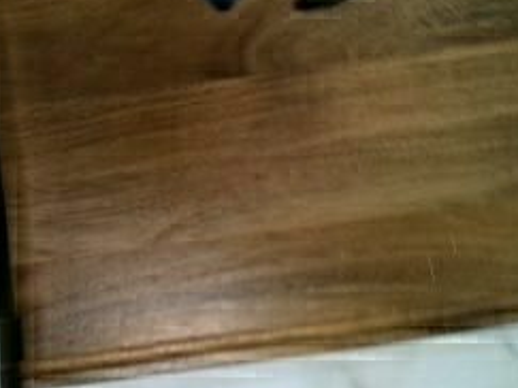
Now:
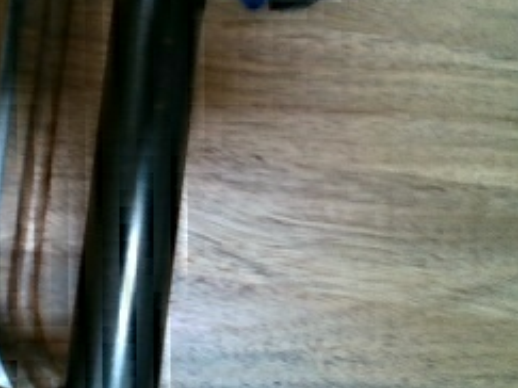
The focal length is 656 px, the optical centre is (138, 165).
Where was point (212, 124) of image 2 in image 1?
out of view
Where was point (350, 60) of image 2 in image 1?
[68, 117]
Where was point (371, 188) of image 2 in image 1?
[98, 187]
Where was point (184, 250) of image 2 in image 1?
out of view
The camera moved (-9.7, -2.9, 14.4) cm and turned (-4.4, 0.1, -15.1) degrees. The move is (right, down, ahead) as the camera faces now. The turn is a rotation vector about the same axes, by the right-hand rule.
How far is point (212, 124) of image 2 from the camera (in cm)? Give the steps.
Match in image 1: out of view, so can't triangulate
Depth by eye: about 21.5 cm
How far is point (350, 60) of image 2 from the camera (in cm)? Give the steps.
Match in image 1: (68, 117)
Lens distortion: small
With the camera's turn undone = (68, 117) rotated by (4.4, -0.1, 15.1) degrees = (88, 50)
Disparity in x = 88 - 350 = -262 px
Pixels from centre = 88 - 138 = -50 px
Depth = (focal length * move right - pixels from centre * move ahead) / disparity = (656 * (-9.7) - (-50) * 14.4) / (-262) = (-6363.2 - (-720)) / (-262) = -5643.2 / (-262) = 21.5 cm
